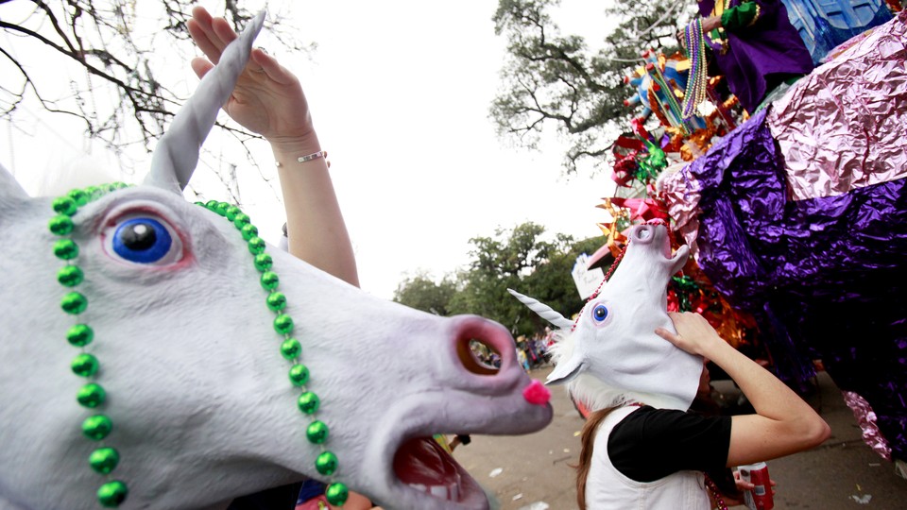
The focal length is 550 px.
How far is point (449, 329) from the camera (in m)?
0.58
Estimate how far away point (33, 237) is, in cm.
58.9
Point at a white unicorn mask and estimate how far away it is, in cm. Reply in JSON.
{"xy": [625, 333], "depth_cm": 121.8}
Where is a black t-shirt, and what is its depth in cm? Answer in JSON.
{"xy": [668, 443], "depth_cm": 100.1}
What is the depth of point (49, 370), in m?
0.55
